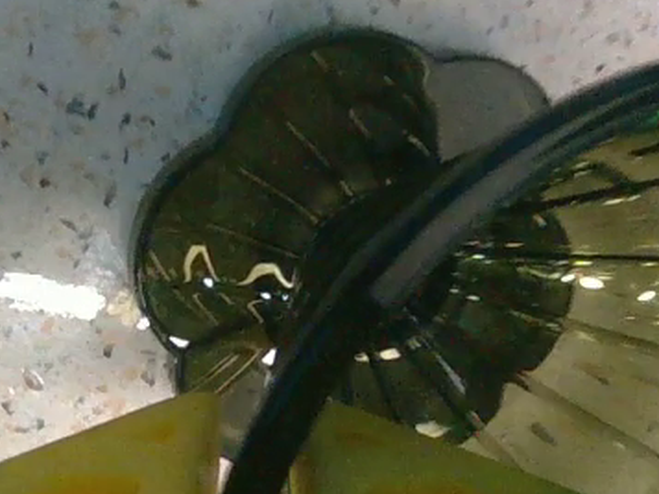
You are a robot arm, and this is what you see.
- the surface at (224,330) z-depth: 139 mm
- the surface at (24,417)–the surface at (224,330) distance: 45 mm
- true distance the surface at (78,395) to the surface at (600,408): 100 mm
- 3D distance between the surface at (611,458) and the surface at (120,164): 104 mm
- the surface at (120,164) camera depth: 130 mm
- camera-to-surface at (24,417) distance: 142 mm
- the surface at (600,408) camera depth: 141 mm
